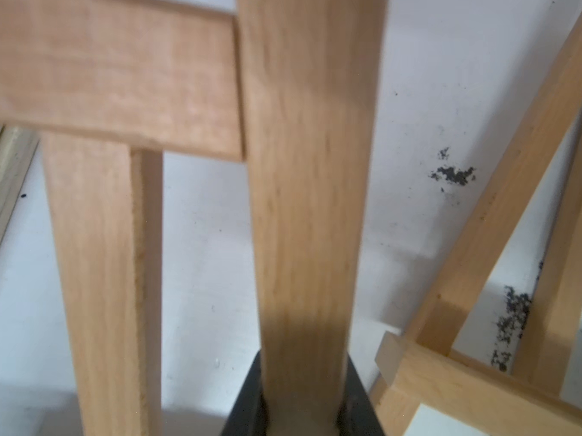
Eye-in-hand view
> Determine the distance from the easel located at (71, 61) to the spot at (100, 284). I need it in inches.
About 1.9 inches.
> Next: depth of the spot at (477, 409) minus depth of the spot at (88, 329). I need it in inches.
1.9 inches behind.
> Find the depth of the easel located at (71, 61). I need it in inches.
Close to 1.7 inches.
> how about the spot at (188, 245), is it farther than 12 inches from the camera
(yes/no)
no
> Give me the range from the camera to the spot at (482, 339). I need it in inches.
6.8 inches, roughly.
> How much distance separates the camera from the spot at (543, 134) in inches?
Approximately 6.0 inches.
